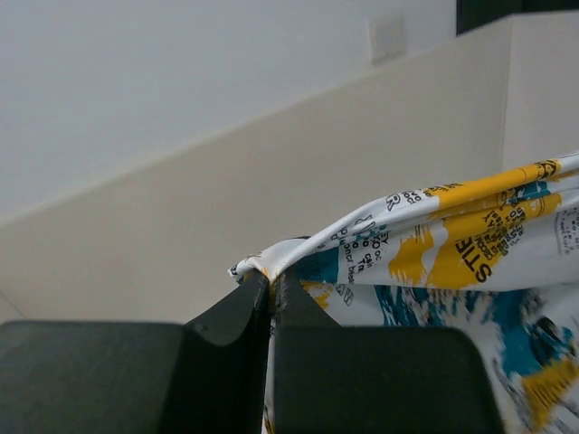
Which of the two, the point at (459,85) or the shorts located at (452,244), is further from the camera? point at (459,85)
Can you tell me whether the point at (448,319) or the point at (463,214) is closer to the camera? point at (463,214)
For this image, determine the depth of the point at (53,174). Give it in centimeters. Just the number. 57.7
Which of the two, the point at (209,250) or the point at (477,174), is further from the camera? point at (477,174)
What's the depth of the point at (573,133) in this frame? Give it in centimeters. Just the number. 81.8
